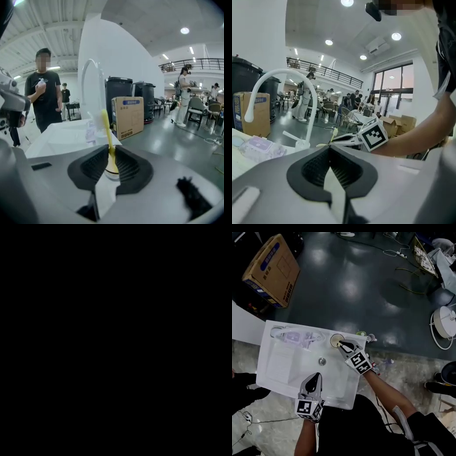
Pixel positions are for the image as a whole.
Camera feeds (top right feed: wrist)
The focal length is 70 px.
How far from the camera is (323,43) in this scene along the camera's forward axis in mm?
4472

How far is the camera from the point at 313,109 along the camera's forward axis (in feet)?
0.78

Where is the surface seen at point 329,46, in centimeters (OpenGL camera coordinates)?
(-93.0, 539.7, -478.3)

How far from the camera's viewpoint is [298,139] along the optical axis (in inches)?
8.83

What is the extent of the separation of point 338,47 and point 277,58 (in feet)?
17.67

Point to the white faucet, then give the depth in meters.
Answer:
[283, 71], 0.147 meters

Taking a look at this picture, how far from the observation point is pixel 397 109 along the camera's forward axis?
14.462 ft

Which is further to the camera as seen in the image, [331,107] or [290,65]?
[290,65]

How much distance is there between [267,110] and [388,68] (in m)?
7.34

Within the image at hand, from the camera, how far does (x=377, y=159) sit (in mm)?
76

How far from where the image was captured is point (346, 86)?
6.57 meters

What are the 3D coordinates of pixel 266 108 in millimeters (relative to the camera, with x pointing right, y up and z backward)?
(-1146, 50, -756)

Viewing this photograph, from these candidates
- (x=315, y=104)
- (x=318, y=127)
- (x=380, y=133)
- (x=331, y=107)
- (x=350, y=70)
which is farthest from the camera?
(x=350, y=70)

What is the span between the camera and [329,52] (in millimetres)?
5198

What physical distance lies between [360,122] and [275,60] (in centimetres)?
300.4

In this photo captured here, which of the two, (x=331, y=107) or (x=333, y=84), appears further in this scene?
(x=333, y=84)

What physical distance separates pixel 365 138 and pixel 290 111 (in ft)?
11.51

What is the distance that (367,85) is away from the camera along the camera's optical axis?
669.3 cm
